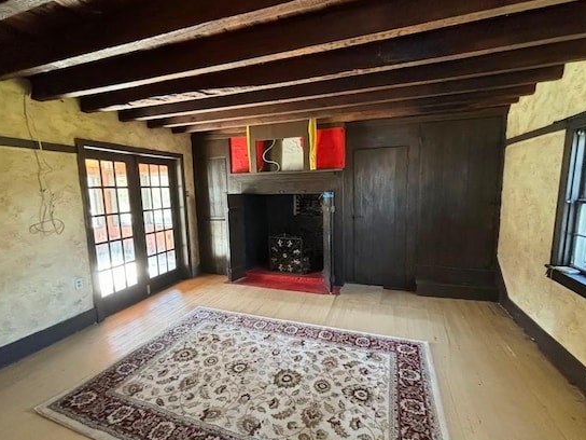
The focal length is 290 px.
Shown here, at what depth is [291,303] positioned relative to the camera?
12.5 feet

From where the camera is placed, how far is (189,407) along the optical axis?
2.00 m

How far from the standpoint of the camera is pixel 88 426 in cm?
183

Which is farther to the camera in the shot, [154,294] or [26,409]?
[154,294]

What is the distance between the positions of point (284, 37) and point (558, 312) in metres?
3.12

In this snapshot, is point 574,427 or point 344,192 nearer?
point 574,427

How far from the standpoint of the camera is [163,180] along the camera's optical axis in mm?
4538

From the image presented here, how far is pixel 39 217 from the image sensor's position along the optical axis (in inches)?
110

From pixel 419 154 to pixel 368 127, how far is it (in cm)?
79

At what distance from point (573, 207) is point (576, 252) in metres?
0.39

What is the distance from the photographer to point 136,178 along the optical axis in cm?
394

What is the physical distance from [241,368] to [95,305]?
2.11m

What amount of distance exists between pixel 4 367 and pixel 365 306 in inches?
145

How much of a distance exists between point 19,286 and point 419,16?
151 inches

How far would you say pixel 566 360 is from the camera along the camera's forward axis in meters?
2.31

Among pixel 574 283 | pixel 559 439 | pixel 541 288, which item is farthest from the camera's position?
pixel 541 288

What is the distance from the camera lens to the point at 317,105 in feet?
10.3

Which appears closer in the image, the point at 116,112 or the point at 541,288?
the point at 541,288

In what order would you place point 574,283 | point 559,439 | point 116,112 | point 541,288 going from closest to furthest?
point 559,439, point 574,283, point 541,288, point 116,112

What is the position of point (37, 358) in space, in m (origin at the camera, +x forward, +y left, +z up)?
(2.63, 2.41, -1.30)

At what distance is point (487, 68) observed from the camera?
2.22 meters

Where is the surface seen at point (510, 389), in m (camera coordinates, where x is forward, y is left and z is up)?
(2.15, -1.63, -1.27)

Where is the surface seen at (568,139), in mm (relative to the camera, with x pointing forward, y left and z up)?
(2439, -2309, 673)
